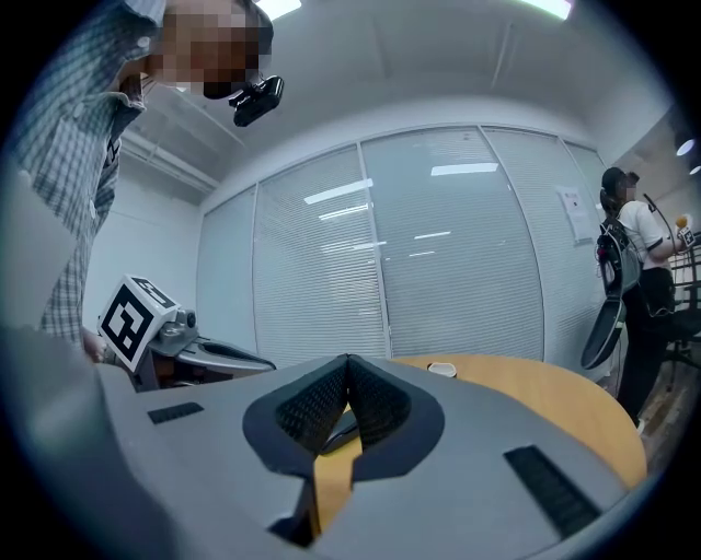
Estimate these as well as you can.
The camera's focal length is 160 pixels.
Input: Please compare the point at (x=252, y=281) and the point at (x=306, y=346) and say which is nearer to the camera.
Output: point at (x=306, y=346)
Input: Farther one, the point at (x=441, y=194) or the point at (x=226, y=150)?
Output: point at (x=226, y=150)
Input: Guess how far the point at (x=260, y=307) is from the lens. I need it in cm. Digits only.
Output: 125
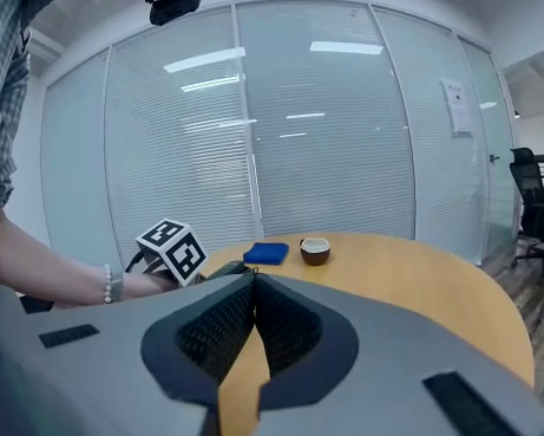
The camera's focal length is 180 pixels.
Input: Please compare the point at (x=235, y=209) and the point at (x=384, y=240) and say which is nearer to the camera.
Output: point at (x=384, y=240)
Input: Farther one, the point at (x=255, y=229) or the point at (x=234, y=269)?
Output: point at (x=255, y=229)
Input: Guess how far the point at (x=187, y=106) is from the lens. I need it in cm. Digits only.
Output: 87
